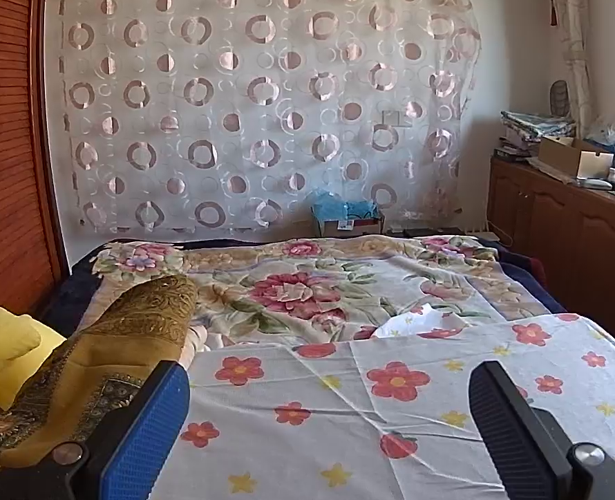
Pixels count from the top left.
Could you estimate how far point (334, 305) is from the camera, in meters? 1.119 meters
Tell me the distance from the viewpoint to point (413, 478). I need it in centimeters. 30.3 centimeters
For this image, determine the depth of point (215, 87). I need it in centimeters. 189.3 centimeters
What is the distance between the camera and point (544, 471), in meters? 0.066 meters
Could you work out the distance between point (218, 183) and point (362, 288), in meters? 1.121 meters
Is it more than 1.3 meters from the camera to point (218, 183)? yep
